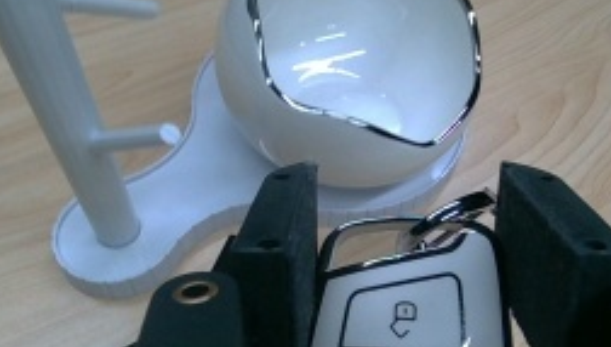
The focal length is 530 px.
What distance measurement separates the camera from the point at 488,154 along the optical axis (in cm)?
32.5

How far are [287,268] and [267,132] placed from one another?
0.164 m

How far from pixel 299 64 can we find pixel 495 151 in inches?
5.37

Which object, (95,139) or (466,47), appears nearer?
(95,139)

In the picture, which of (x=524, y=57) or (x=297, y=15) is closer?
(x=297, y=15)

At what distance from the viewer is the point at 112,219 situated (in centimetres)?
24.2

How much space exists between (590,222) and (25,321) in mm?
246

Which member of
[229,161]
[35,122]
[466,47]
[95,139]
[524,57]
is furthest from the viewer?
[524,57]

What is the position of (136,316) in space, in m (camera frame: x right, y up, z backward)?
(-0.077, -0.066, -0.251)

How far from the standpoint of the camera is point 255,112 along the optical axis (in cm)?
23.3

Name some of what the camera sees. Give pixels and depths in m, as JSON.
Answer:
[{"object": "tall white post", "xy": [37, 66], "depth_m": 0.172}, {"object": "glossy egg-shaped bowl", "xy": [357, 54], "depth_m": 0.304}]

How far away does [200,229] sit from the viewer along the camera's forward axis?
0.269m

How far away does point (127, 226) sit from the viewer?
25.1 centimetres

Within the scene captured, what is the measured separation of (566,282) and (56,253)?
0.235 meters

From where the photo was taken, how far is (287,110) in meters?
0.218

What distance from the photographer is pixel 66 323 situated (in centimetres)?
24.7

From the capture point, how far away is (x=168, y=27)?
14.73 inches

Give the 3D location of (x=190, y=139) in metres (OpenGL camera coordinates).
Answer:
(-0.063, 0.019, -0.299)
